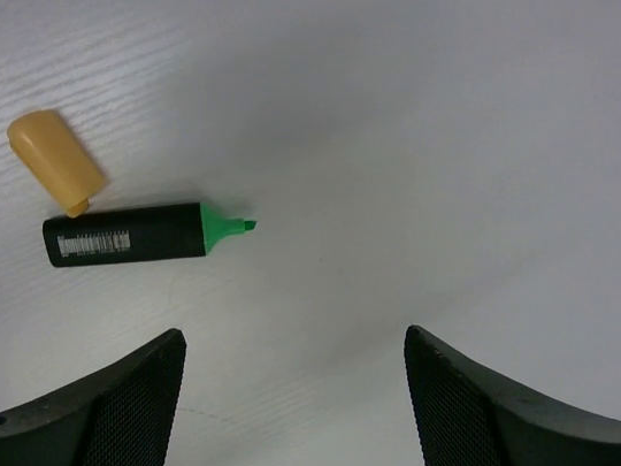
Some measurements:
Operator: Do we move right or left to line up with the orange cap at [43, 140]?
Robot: Left.
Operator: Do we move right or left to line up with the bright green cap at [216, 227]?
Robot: Left.
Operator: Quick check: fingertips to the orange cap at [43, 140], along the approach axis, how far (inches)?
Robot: 3.3 inches.
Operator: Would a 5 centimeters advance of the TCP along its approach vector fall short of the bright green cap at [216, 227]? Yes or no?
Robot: Yes.
